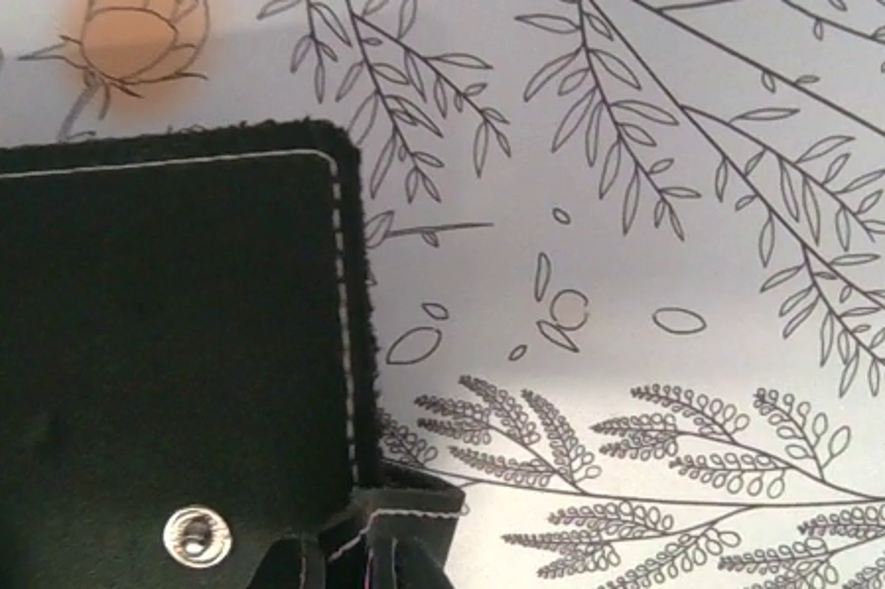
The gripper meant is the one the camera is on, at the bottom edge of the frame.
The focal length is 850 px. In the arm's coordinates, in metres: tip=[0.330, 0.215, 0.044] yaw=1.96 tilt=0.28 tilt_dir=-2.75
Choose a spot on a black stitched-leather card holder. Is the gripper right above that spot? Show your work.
Black stitched-leather card holder: pixel (91, 298)
Where the gripper would land: (361, 530)
Gap right in the picture: about -0.034 m
Gap up in the picture: about 0.031 m
Picture right, in the arm's axes = (cos(yaw), sin(yaw)) = (cos(1.96), sin(1.96)) = (-0.379, 0.925)
Picture up, in the arm's axes = (-sin(yaw), cos(yaw)) = (-0.925, -0.379)
Move = gap right * picture right + gap up * picture up = -0.034 * (-0.379, 0.925) + 0.031 * (-0.925, -0.379) = (-0.016, -0.043) m
Target = tip + move = (0.330, 0.215) + (-0.016, -0.043) = (0.314, 0.172) m
Distance to move = sqrt((-0.016)^2 + (-0.043)^2) = 0.046 m
Lined up (within 0.02 m)? 0.046 >= 0.02, so no
